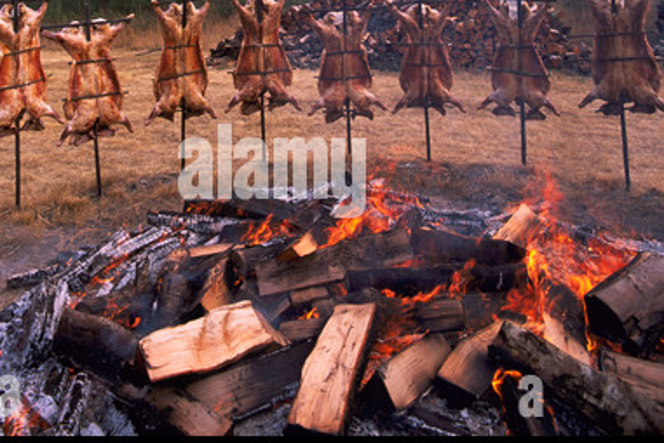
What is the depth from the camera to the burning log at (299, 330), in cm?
358.2
